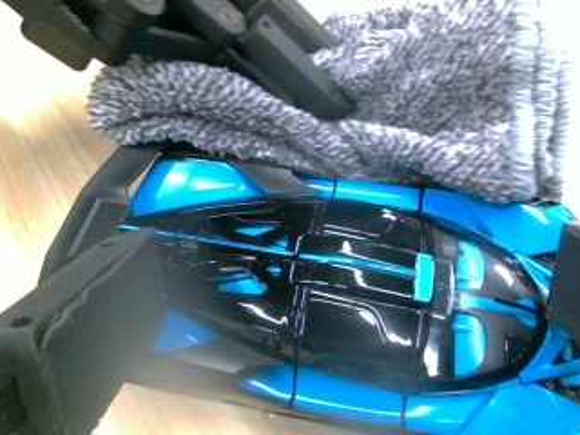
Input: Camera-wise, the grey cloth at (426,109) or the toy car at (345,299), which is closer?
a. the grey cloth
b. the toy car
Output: b. the toy car
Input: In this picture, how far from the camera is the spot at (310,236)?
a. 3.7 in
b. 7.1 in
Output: a. 3.7 in
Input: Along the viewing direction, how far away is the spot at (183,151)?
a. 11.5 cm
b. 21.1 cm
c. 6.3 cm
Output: a. 11.5 cm
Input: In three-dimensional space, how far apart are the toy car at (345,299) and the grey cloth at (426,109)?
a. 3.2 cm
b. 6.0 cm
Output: b. 6.0 cm
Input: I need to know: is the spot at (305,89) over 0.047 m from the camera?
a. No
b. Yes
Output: b. Yes
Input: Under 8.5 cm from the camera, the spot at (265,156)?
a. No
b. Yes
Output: a. No
